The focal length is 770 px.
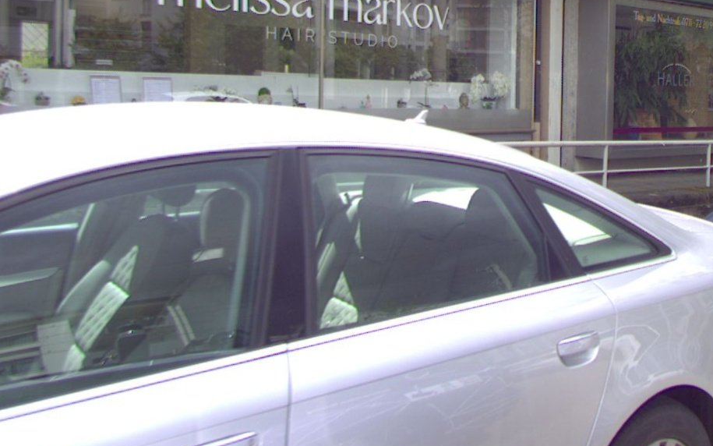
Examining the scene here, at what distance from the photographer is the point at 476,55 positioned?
11279 millimetres

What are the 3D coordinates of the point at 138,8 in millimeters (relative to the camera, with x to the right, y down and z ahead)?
(-3835, -3691, 14203)

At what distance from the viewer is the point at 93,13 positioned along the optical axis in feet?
45.4

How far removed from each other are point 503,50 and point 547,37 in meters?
0.68

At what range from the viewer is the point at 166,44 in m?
14.3

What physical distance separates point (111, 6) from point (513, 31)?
7.50 m

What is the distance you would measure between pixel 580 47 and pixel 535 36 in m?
1.12

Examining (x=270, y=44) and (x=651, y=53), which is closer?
(x=651, y=53)

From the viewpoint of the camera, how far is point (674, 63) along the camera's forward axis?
11.4m

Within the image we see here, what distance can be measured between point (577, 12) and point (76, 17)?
8.37 m

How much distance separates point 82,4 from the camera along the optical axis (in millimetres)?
13772

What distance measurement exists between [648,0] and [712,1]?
2.59m

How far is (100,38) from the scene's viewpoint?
1382 centimetres

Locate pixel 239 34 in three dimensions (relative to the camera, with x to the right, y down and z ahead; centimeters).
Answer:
(-258, -405, 1759)

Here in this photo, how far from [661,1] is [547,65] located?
225cm

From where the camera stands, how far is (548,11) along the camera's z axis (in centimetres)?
1041

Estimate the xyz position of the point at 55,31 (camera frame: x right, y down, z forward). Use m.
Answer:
(-5.20, -3.26, 14.21)

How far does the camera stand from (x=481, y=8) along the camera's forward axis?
11.2 meters

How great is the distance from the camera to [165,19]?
14460mm
